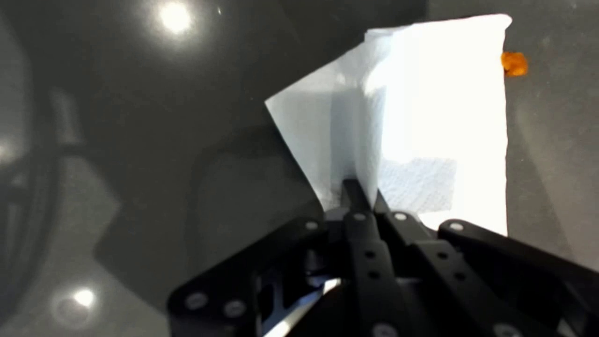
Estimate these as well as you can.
The point at (97,50) is how far from the camera in inches?
5.9 inches
Identify whichever of the point at (470,309) and the point at (62,212) lies farther from the camera.
the point at (62,212)
If I'm looking through this camera, how far away is the point at (453,149) in inches?
6.5 inches
What's the 3D distance the point at (383,61) to the point at (10,151) in inches?
6.9 inches
Depth of the point at (383,61) from the viewer in inches?
6.0 inches
Can you tell how far the point at (10,151) is from the camera in inches?
6.2 inches
How far is the point at (62,212) located from the point at (470,309) in inches?
7.0 inches
How far apart are the point at (453,149) and the point at (208,22) in real space, point to point in inches?
5.0 inches
